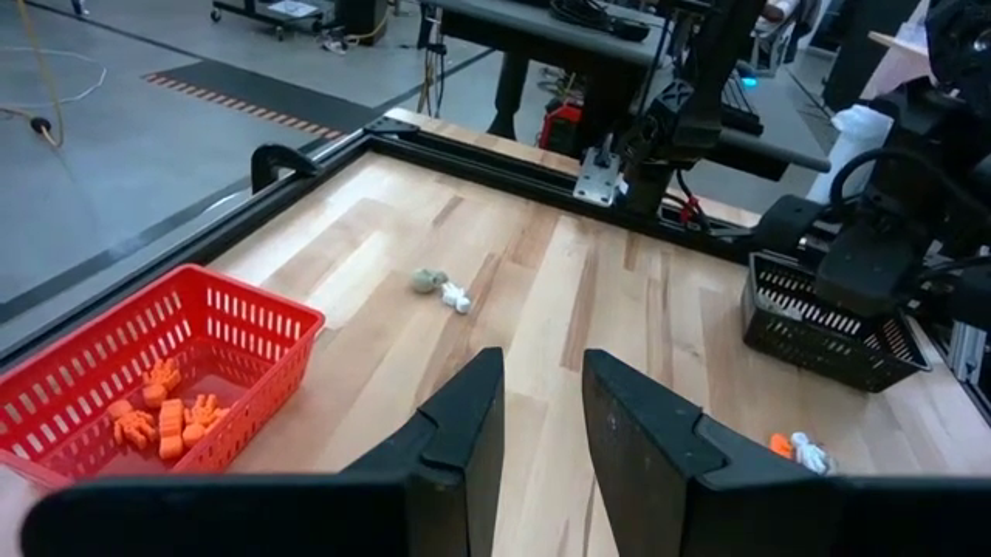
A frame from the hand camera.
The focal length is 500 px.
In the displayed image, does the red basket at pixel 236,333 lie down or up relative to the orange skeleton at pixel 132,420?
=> up
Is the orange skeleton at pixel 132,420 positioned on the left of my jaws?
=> yes
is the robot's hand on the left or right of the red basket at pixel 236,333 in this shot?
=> right
